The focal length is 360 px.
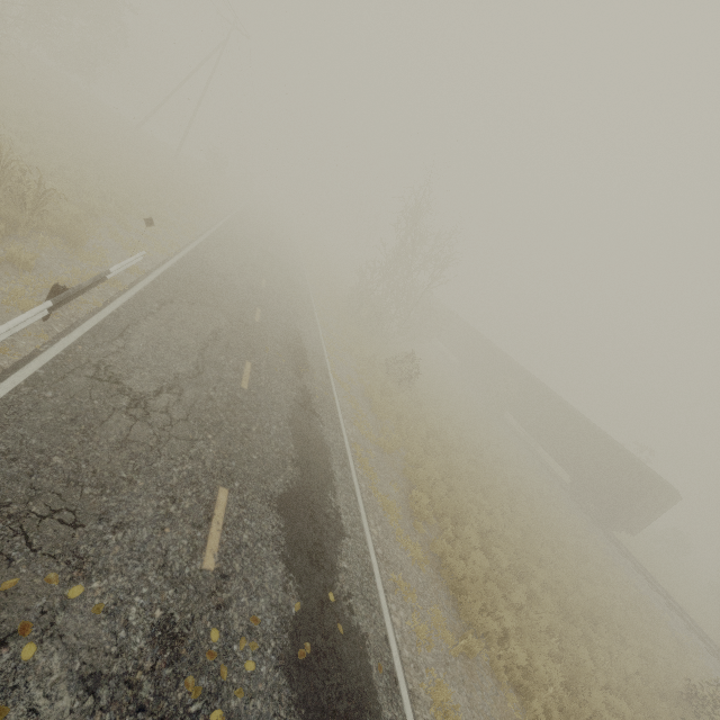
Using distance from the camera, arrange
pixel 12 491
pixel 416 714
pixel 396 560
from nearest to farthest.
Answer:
pixel 12 491, pixel 416 714, pixel 396 560

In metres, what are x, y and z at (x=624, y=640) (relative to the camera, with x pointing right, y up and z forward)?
(9.69, -10.26, 13.16)

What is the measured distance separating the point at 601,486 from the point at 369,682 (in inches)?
965

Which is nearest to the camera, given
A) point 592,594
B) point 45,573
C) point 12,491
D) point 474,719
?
point 45,573

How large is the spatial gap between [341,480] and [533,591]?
767 cm

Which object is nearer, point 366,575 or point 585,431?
point 366,575

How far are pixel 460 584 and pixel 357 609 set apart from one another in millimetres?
3869

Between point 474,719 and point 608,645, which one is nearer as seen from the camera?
point 474,719

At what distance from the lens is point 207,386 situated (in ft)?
28.4

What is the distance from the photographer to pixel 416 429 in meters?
16.9

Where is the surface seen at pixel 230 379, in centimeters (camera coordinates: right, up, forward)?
(-344, -52, 952)

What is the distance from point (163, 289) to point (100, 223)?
4.16 m

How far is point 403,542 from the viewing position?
9.20 metres

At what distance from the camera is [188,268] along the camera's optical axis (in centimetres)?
1412

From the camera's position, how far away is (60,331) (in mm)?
7316

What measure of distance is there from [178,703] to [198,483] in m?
2.99

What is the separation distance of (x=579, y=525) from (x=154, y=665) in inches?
976

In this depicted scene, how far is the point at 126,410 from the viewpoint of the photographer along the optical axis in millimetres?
6562

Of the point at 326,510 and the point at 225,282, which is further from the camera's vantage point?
the point at 225,282

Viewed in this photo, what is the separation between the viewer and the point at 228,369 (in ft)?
32.5

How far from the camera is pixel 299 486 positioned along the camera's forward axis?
7969 millimetres

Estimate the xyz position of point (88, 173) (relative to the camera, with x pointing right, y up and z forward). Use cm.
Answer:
(-1170, 802, 1551)

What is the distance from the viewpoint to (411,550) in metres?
9.20
